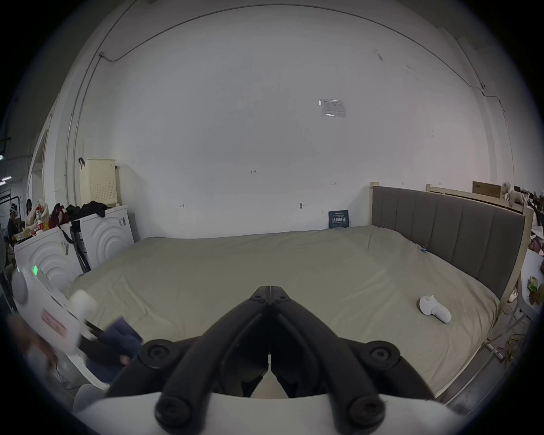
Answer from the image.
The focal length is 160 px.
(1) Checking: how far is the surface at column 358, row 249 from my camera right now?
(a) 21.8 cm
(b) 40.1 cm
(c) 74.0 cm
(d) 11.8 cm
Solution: (c) 74.0 cm
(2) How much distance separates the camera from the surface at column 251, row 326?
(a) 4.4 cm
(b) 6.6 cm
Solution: (b) 6.6 cm
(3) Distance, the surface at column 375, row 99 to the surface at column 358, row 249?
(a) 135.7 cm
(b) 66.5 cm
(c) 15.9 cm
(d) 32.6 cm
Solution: (a) 135.7 cm
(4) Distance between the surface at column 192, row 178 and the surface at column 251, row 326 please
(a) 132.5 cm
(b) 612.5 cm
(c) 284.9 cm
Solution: (a) 132.5 cm
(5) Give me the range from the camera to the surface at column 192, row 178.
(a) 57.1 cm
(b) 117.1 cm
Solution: (b) 117.1 cm
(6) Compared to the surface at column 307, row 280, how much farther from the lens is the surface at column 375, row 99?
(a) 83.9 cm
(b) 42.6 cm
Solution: (b) 42.6 cm
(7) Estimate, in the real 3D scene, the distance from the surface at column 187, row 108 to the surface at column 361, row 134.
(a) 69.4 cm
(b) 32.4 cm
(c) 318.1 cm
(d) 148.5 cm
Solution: (d) 148.5 cm
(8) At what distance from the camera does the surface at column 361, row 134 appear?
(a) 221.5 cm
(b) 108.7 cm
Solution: (b) 108.7 cm
